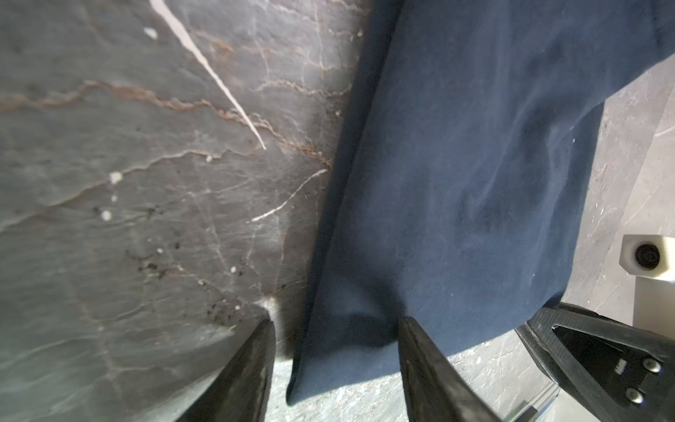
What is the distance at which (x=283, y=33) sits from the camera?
0.238 ft

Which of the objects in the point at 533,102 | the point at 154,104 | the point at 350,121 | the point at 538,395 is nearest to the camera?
the point at 154,104

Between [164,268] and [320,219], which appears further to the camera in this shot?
[320,219]

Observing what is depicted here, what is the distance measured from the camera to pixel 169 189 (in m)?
0.067

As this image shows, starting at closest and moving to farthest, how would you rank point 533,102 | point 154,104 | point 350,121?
1. point 154,104
2. point 350,121
3. point 533,102

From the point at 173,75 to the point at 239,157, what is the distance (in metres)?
0.025

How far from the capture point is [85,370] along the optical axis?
66 mm

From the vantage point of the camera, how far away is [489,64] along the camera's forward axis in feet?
0.281

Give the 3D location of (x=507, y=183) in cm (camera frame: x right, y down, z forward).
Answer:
(8.1, -0.9, 11.2)

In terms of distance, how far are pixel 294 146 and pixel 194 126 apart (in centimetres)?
3.0

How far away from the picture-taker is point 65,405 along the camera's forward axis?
0.066 metres

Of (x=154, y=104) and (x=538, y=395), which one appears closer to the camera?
(x=154, y=104)

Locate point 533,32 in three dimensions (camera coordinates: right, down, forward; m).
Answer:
(0.078, -0.064, 0.094)

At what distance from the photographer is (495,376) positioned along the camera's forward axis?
0.256m

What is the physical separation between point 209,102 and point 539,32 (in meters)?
0.127

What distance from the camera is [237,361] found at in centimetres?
6.8

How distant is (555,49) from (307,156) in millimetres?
119

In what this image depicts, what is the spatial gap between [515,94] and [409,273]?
0.275 feet

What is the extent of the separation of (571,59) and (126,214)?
0.611ft

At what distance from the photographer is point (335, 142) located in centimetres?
8.8

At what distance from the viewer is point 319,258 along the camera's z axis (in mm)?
94

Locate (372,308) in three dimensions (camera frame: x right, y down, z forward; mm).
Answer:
(15, 41, 99)

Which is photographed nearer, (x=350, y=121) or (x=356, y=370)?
(x=350, y=121)
